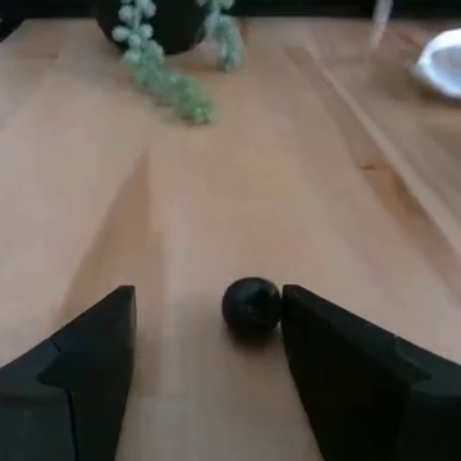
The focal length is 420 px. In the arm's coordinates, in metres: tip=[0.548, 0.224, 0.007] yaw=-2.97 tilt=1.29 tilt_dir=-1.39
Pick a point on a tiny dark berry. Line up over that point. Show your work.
Tiny dark berry: pixel (251, 307)
Spot straight below the gripper: (215, 304)
Offset right in the image: about 0.008 m
Offset up in the image: about -0.005 m
Image right, in the arm's axes = (cos(yaw), sin(yaw)) = (cos(-2.97), sin(-2.97)) = (-0.985, -0.171)
Image up, in the arm's axes = (-sin(yaw), cos(yaw)) = (0.171, -0.985)
Move = offset right * image right + offset up * image up = 0.008 * (-0.985, -0.171) + (-0.005) * (0.171, -0.985) = (-0.009, 0.004) m
Target = tip + move = (0.548, 0.224) + (-0.009, 0.004) = (0.539, 0.228) m
Length of the move = sqrt((-0.009)^2 + 0.004^2) = 0.010 m
Already lined up (within 0.02 m)? 0.010 < 0.02, so yes
